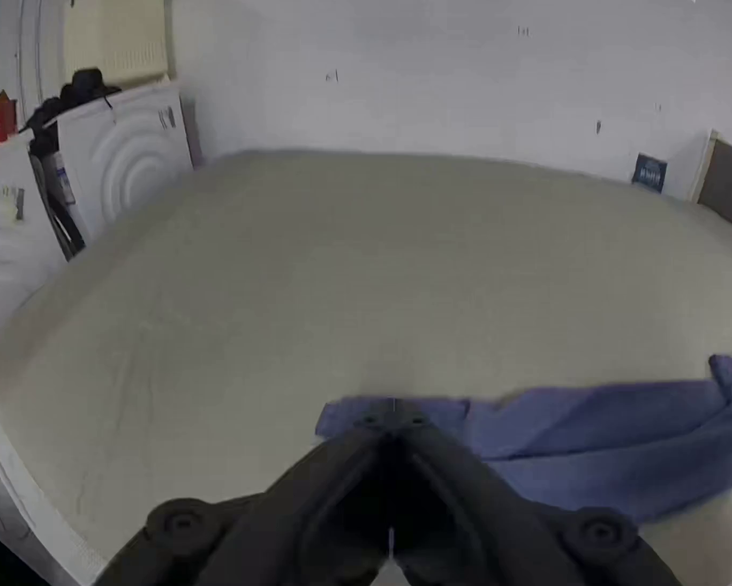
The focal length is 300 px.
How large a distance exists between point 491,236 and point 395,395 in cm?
33.7

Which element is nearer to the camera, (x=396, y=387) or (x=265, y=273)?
(x=396, y=387)

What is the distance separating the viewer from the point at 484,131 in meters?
0.898

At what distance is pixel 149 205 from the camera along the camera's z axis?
69.7 centimetres

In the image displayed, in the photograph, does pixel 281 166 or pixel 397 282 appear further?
pixel 281 166

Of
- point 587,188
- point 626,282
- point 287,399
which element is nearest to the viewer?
point 287,399

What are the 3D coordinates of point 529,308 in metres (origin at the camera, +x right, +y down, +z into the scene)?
(0.201, 0.021, 0.339)

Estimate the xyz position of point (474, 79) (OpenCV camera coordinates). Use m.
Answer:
(0.344, -0.706, 0.792)

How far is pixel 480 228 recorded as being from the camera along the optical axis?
1.634ft

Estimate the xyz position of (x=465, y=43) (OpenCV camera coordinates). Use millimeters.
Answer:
(300, -806, 718)

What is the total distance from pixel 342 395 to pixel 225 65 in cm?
125.6

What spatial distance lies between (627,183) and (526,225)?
0.789 metres

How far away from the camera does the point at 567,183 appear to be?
73.9cm

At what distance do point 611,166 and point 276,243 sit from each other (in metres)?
1.216

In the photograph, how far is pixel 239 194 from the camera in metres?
0.686

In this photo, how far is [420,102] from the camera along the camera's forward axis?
0.880 meters

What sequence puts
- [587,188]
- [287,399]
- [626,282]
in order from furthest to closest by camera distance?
[587,188], [626,282], [287,399]

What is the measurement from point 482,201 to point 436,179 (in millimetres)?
172

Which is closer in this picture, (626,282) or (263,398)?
(263,398)

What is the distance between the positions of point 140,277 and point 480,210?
644 millimetres

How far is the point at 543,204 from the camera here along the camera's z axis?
0.591 m

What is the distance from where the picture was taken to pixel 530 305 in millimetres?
342

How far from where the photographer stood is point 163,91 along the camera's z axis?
77.2cm
